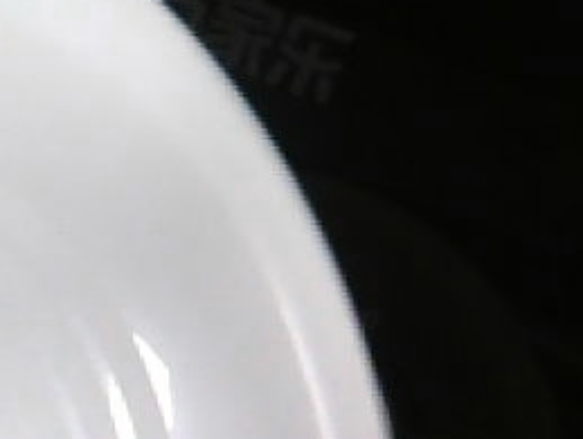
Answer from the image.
**Question:** For this image, determine the depth of pixel <307, 7>. Report lengths in inches.
**Answer:** Approx. 9 inches

**Question:** For this image, determine the depth of pixel <142, 129>. Report lengths in inches.
**Answer:** Approx. 5 inches

**Question:** For this image, determine the depth of pixel <223, 104>. Report lengths in inches.
**Answer:** Approx. 5 inches

**Question:** For this image, determine the depth of pixel <158, 334>. Report lengths in inches.
**Answer:** Approx. 5 inches

**Question:** For this image, determine the depth of pixel <237, 138>. Report lengths in inches.
**Answer:** Approx. 5 inches

